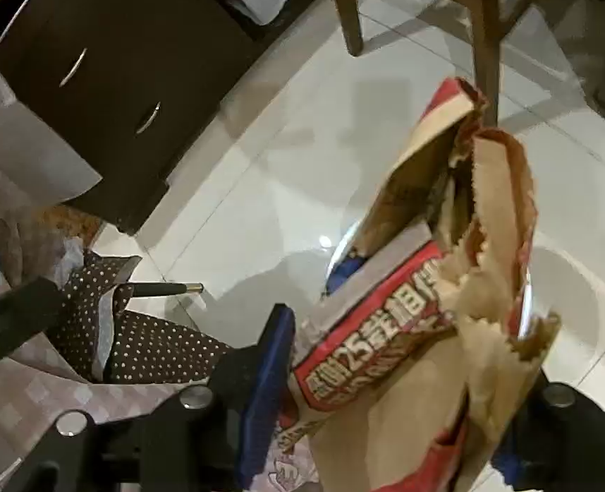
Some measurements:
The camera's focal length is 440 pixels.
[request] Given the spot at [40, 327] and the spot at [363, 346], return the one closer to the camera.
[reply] the spot at [363, 346]
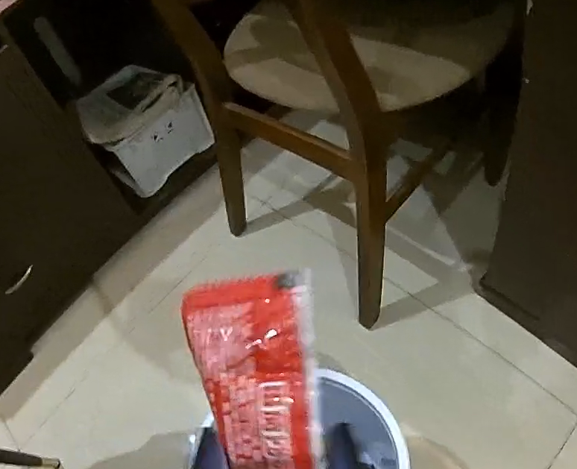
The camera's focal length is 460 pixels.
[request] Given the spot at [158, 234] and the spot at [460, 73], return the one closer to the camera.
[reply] the spot at [460, 73]
